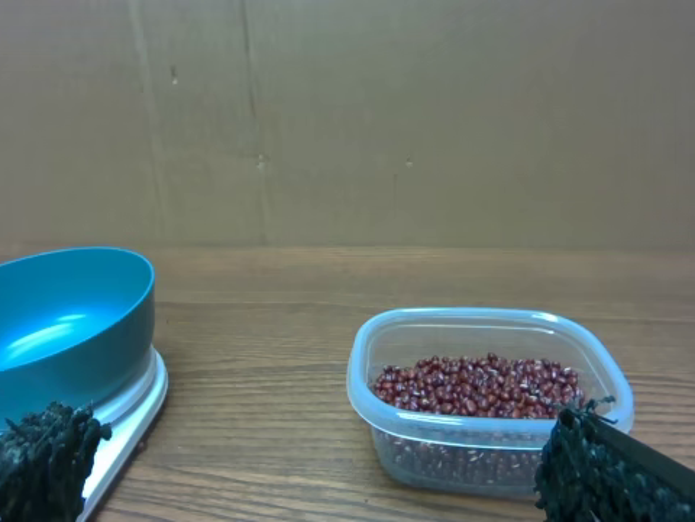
How close are the fingertips to the scale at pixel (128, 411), distance-wise?

~28.4 cm.

hmm, the bowl at pixel (28, 338)... left of my hand or right?

Left.

The bowl at pixel (28, 338): still ahead of the fingertips after they advance 40 cm in the direction they face? Return a boolean.

False

